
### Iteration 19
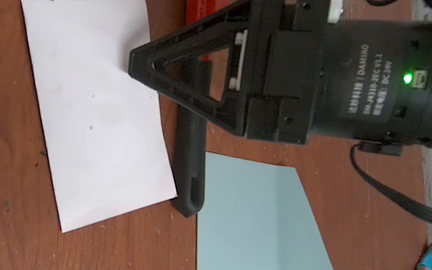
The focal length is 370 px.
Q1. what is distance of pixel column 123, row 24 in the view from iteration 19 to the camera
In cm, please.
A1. around 24.7 cm


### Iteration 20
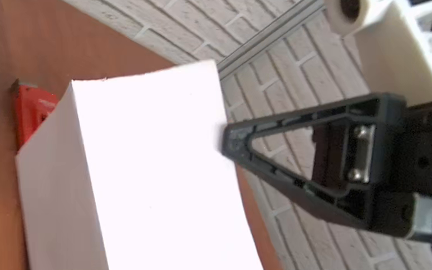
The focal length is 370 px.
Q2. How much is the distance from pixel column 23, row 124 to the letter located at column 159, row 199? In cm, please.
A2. around 26.4 cm

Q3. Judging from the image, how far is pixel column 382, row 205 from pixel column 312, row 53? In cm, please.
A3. around 76.4 cm

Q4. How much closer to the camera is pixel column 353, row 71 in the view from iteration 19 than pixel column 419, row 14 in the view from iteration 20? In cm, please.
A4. 3.1 cm

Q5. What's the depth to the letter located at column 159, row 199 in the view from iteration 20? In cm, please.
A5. around 19.3 cm

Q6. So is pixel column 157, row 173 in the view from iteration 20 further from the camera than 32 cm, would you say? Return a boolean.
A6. false

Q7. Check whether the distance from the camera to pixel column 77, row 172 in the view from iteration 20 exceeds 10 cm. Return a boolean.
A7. true

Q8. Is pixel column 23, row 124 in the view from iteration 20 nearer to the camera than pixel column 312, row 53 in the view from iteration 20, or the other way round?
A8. pixel column 23, row 124 in the view from iteration 20

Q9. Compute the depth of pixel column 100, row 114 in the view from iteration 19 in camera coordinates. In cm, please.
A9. around 22.5 cm

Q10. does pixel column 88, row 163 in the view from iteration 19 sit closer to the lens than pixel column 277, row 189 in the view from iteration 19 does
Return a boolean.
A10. true

